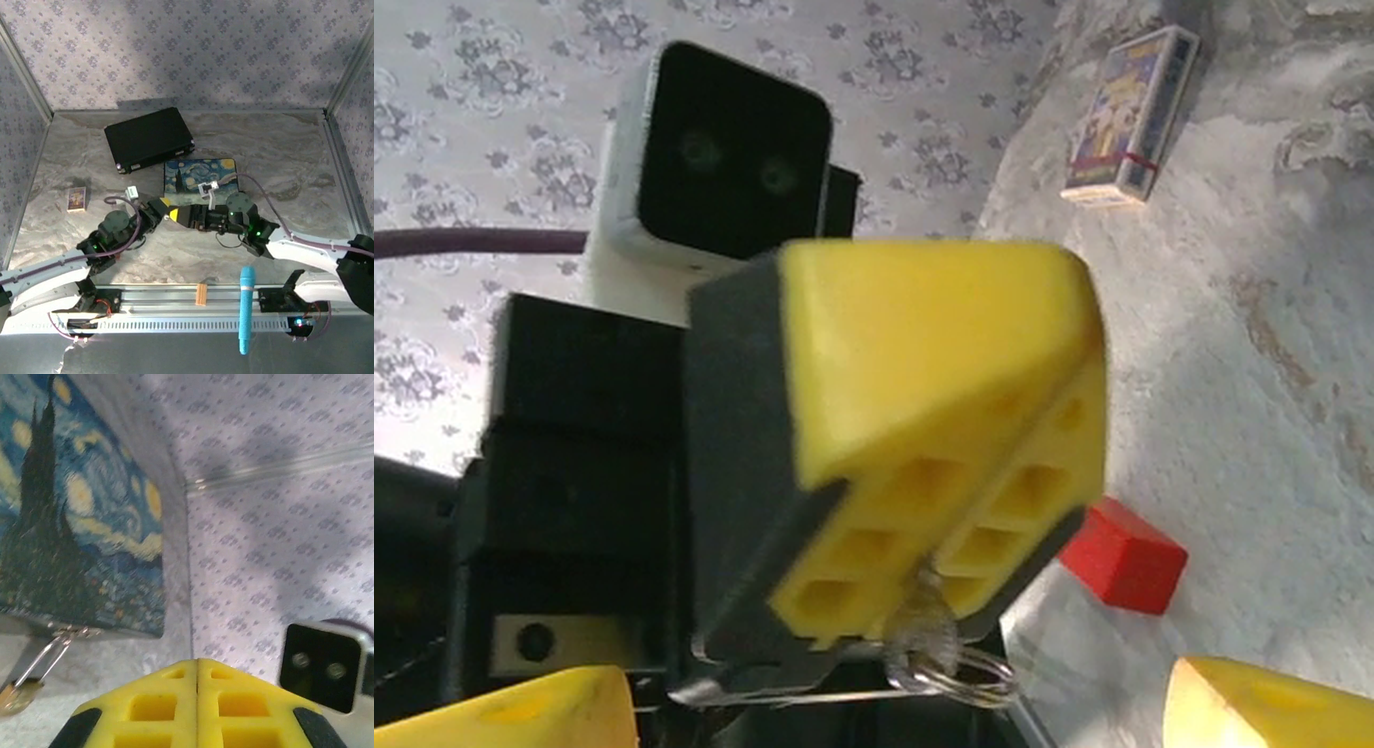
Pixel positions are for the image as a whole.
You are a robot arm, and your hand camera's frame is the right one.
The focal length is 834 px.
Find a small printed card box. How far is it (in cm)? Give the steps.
Position in the image: (1130, 113)
Opposite edges: (1101, 202), (1167, 26)
Apparent size = sqrt((1167 - 1101)^2 + (202 - 26)^2) = 188 px
Actual size ≈ 9.4 cm
Distance = focal length * actual size / apparent size = 834 * 9.4 / 188 = 41.7 cm
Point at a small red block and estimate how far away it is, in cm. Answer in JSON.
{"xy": [1124, 554], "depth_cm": 32.0}
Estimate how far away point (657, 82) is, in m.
0.162
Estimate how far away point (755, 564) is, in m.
0.104
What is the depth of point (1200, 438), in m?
0.342
